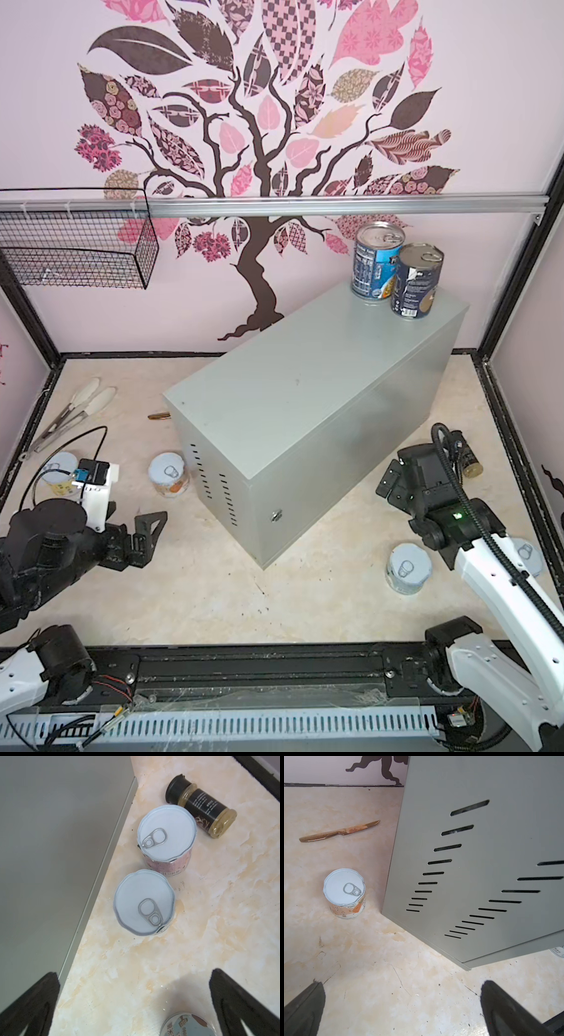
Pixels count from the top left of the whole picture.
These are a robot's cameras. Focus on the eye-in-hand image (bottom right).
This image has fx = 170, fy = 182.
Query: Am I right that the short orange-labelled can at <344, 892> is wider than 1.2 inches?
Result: Yes.
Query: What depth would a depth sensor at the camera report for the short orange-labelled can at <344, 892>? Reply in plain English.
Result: The short orange-labelled can at <344, 892> appears at a camera distance of 11.9 inches.
